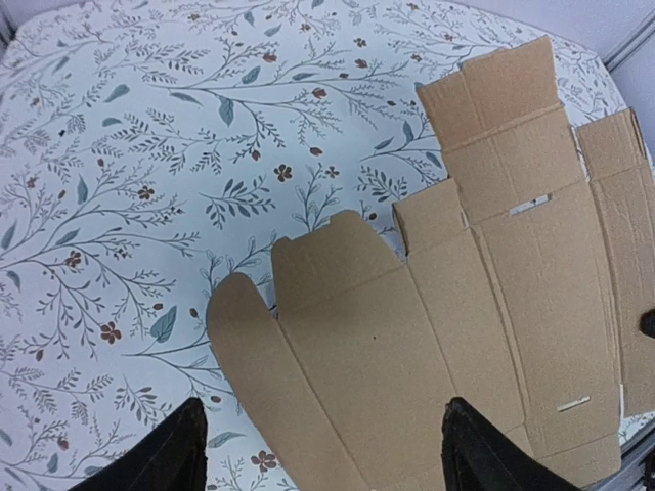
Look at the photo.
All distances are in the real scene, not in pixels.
How long would a straight line from the spot at x=224, y=351 to the spot at x=390, y=354 be?
4.4 in
The spot at x=390, y=354 is how far from the camera?
8.8 in
What's the straight distance from the spot at x=158, y=132 over to the spot at x=225, y=52?
5.0 in
Q: distance between the spot at x=169, y=304 and the spot at x=228, y=226?
3.3 in
